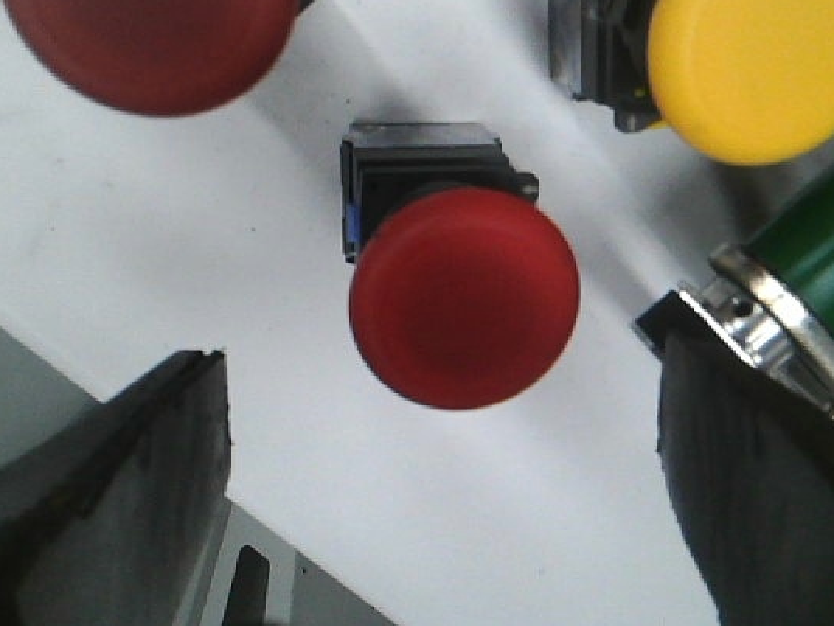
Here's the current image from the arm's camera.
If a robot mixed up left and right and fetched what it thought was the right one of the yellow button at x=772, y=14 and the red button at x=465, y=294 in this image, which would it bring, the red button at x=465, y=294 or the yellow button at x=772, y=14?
the red button
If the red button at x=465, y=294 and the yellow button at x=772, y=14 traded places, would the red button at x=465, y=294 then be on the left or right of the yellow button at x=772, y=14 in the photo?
right
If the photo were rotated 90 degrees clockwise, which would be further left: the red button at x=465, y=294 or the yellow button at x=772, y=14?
the red button
